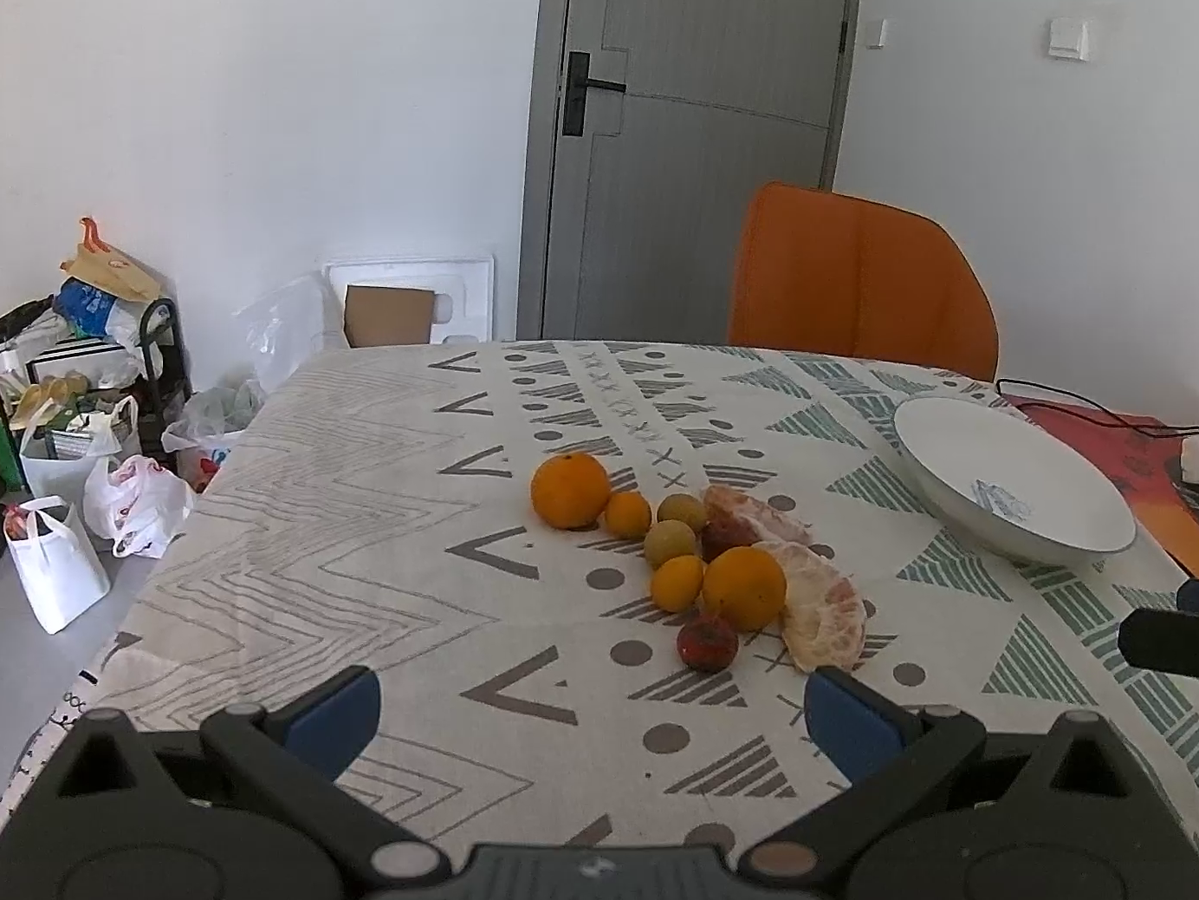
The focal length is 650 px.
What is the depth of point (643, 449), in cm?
40.7
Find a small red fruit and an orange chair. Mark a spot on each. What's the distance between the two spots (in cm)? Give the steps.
Small red fruit: at (707, 642), depth ≈ 26.5 cm
Orange chair: at (863, 287), depth ≈ 87.2 cm
Offset across the image ≈ 53.6 cm
Depth offset = 87.2 − 26.5 = 60.7 cm
Distance = √(offset across the image² + depth offset²) = √(53.6² + 60.7²) = 81.0 cm
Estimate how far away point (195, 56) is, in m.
1.109
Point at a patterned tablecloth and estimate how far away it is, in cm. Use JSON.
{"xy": [395, 547], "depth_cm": 31.4}
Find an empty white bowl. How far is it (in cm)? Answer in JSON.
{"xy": [1014, 495], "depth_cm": 42.5}
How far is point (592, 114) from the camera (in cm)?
145.2
